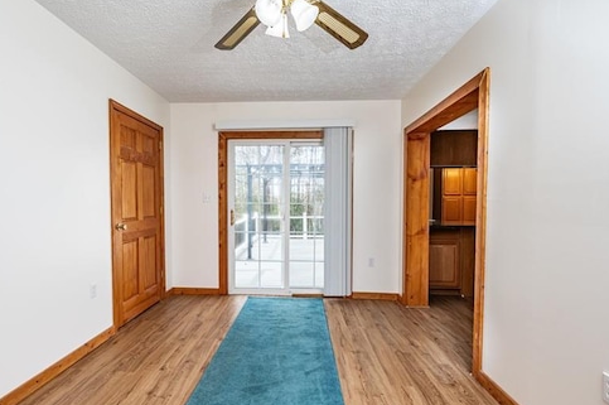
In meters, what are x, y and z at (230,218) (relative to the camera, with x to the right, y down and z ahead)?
(-0.98, 0.22, 3.97)

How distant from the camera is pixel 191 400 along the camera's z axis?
5.79 ft

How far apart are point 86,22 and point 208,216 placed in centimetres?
235

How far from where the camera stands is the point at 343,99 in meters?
3.89

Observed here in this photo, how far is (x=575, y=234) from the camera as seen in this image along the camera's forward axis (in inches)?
57.0

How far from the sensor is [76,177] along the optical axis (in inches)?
86.9

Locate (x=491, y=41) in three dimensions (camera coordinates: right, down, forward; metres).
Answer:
(1.15, -1.00, 2.11)

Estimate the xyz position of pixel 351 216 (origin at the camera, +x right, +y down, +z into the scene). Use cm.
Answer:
(55, 18, 392)

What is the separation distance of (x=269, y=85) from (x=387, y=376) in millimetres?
2871

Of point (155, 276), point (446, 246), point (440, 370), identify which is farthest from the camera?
point (446, 246)

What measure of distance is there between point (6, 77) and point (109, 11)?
2.43ft

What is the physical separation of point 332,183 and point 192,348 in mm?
2370

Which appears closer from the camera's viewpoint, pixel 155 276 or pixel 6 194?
pixel 6 194

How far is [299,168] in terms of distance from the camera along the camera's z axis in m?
4.05

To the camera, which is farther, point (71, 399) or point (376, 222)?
point (376, 222)

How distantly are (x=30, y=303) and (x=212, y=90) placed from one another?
260 centimetres

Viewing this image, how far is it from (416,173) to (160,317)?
125 inches

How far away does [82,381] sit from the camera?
1907mm

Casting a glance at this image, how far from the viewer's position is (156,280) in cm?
350

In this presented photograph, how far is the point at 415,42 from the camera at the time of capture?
2545mm

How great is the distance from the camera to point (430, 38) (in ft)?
8.17

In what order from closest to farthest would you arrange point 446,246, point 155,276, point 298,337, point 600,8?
point 600,8, point 298,337, point 155,276, point 446,246

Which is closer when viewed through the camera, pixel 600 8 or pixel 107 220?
pixel 600 8
